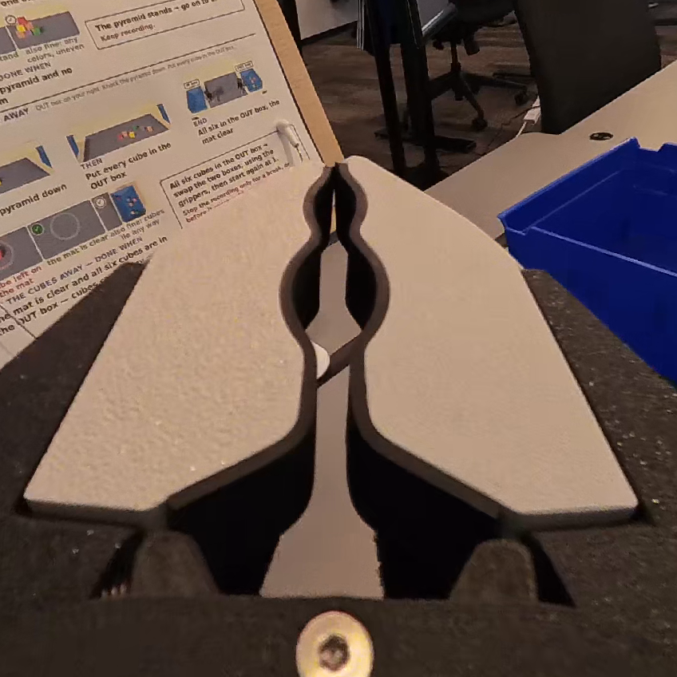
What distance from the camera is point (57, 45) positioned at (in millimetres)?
393

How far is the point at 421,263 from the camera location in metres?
0.097

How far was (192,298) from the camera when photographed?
0.090m

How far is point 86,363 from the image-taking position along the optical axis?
0.081m

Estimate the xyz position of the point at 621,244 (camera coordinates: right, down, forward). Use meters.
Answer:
(0.295, -0.105, 0.658)

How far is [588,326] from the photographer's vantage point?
0.088 meters

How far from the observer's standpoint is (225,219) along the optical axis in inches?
4.10

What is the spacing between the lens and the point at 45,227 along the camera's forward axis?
1.306 feet

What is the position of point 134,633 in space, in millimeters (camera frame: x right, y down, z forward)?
(-16, 22, 57)

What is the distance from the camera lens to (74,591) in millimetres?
63

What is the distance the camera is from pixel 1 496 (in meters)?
0.069
